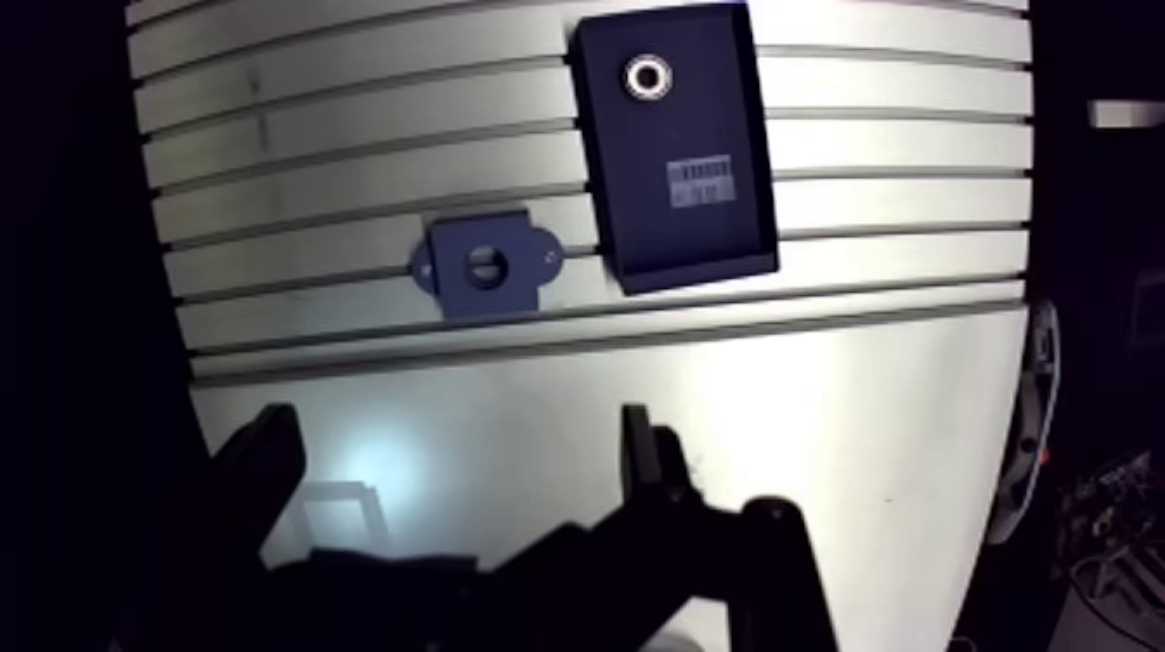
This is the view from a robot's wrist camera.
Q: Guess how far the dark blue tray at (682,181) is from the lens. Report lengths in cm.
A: It's 49.3cm away.
